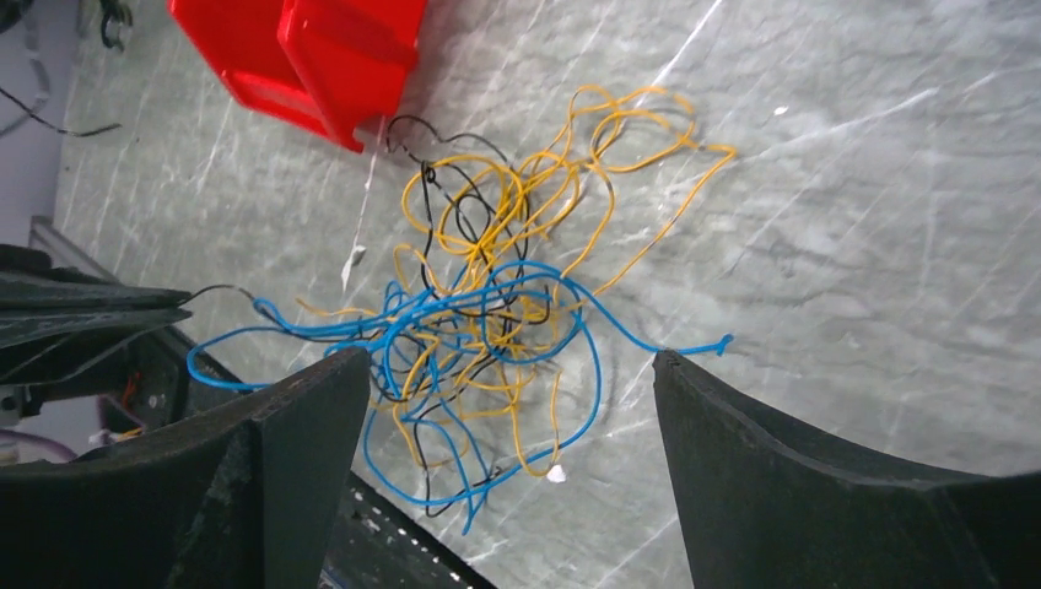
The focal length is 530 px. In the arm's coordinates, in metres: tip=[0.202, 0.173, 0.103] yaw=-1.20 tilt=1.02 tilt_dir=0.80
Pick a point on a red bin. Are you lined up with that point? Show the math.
Red bin: at (308, 58)
Going straight down, the gripper lands at: (641, 338)
Offset right in the picture: about -0.130 m
Offset up in the picture: about 0.128 m
Picture right, in the arm's axes = (cos(yaw), sin(yaw)) = (cos(-1.20), sin(-1.20)) = (0.362, -0.932)
Picture up, in the arm's axes = (-sin(yaw), cos(yaw)) = (0.932, 0.362)
Move = offset right * picture right + offset up * picture up = -0.130 * (0.362, -0.932) + 0.128 * (0.932, 0.362) = (0.072, 0.167) m
Target = tip + move = (0.202, 0.173) + (0.072, 0.167) = (0.274, 0.340) m
Distance to move = sqrt(0.072^2 + 0.167^2) = 0.182 m
Lined up (within 0.02 m)? 0.182 >= 0.02, so no
